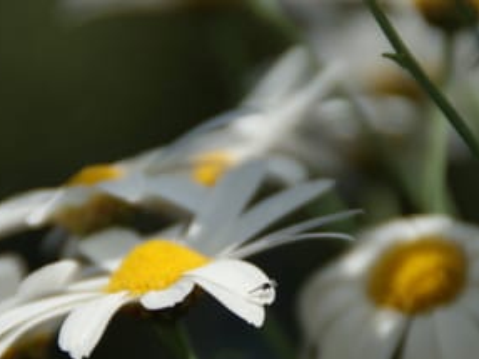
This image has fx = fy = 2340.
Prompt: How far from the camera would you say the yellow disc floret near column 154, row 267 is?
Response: Close to 25.3 cm.

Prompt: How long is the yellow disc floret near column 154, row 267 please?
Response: 1.1 cm end to end.

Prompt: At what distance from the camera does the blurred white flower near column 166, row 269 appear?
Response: Approximately 25.3 cm.

